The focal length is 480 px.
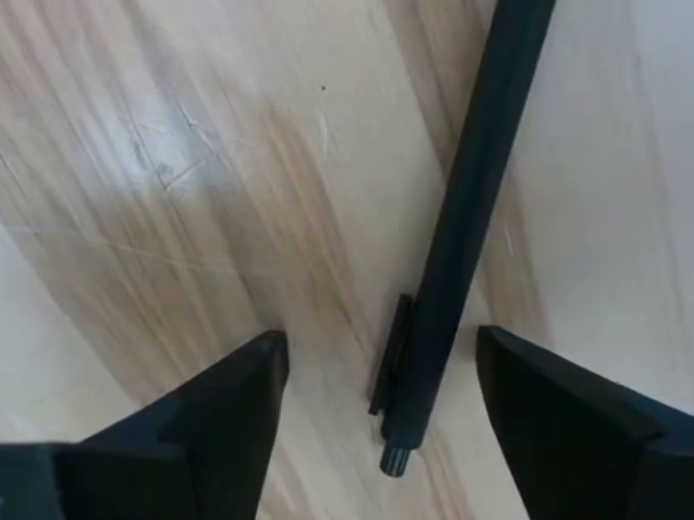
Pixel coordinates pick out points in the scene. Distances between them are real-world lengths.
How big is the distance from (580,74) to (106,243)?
9.1 cm

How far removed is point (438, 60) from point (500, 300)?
0.046 meters

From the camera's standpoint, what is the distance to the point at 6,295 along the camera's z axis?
0.297 ft

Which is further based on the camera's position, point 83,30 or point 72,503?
point 83,30

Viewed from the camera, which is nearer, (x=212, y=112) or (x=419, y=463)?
(x=212, y=112)

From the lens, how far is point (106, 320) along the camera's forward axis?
0.093m

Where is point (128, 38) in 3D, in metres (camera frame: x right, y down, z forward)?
(-0.037, -0.037, 0.079)

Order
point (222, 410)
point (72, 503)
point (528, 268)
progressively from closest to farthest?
point (72, 503) → point (222, 410) → point (528, 268)

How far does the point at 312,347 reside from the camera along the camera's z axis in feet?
0.317

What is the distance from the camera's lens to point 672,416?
2.57 inches

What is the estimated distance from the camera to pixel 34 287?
9.0cm

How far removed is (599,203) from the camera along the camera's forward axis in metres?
0.090

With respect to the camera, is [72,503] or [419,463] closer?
[72,503]

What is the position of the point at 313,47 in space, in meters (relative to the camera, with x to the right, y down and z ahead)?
(-0.006, -0.036, 0.080)

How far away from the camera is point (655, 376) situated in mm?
102

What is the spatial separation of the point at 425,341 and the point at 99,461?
65mm

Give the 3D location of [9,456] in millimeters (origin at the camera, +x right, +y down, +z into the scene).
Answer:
(-25, 15, 34)

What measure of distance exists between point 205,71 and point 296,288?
0.042 meters

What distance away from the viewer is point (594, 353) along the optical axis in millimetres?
100

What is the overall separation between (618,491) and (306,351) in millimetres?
57

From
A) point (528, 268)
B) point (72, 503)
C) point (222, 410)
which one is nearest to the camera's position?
point (72, 503)

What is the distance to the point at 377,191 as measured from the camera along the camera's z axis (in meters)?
0.088

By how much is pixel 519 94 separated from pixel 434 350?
49mm
